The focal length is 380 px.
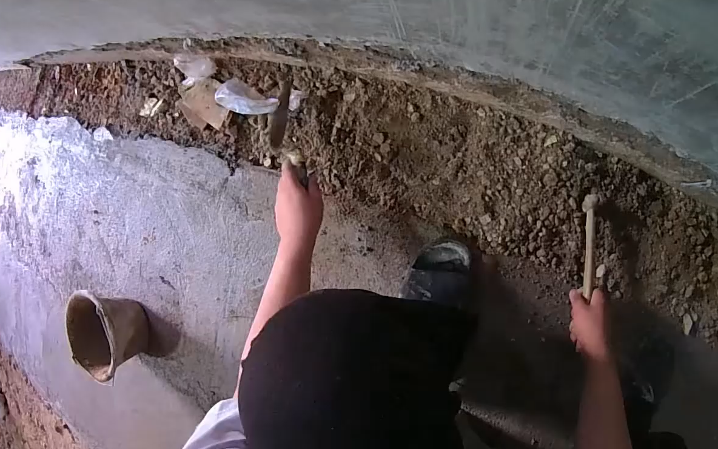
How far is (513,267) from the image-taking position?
66.8 cm

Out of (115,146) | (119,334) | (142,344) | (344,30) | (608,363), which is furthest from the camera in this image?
(115,146)

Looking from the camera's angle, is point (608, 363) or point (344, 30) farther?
point (344, 30)

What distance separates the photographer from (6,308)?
3.839 feet

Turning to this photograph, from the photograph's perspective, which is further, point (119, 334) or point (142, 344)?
point (142, 344)

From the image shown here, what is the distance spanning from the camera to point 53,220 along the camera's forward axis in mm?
1032

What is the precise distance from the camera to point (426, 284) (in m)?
0.64

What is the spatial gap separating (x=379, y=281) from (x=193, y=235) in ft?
1.52

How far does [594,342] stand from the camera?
481 mm

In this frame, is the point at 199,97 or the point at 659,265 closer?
the point at 659,265

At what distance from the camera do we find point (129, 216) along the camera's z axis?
91.2cm

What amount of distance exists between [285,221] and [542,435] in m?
0.70

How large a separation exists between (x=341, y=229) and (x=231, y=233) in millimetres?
265

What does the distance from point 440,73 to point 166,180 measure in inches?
27.86

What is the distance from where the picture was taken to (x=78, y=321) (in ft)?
2.48

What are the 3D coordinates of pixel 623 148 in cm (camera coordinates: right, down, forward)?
(50.5, -15.3, 57.2)

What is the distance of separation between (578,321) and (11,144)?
2174mm

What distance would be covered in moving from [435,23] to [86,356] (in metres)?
1.11

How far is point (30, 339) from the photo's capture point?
3.579ft

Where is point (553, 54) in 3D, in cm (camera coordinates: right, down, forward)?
(25.4, -21.9, 39.8)

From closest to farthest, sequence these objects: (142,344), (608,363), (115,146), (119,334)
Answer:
(608,363), (119,334), (142,344), (115,146)

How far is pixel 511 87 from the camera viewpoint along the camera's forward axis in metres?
0.58

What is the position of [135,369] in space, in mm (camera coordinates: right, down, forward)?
(-654, 425, 901)
